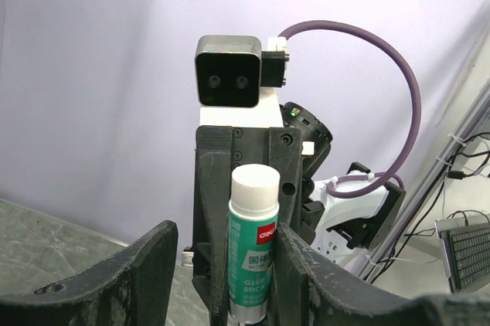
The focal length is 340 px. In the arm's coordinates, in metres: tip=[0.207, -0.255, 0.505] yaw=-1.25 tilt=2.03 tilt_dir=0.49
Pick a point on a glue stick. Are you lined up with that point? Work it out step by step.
Glue stick: at (256, 178)
Where the gripper would land if lowered vertically: (210, 264)
Error right in the image ≈ 0.003 m
Error up in the image ≈ -0.017 m (measured parallel to the ground, though from here the point appears above the landing spot)
Image right, in the arm's axes = (cos(yaw), sin(yaw)) = (cos(-1.25), sin(-1.25)) = (0.315, -0.949)
Image up, in the arm's axes = (-sin(yaw), cos(yaw)) = (0.949, 0.315)
Move = error right · image right + error up · image up = 0.003 · (0.315, -0.949) + (-0.017) · (0.949, 0.315) = (-0.015, -0.008) m
Goal = tip + move = (0.207, -0.255) + (-0.015, -0.008) = (0.192, -0.263) m
Distance to move = √((-0.015)² + (-0.008)²) = 0.017 m
Lined up (within 0.02 m)? 0.017 < 0.02, so yes
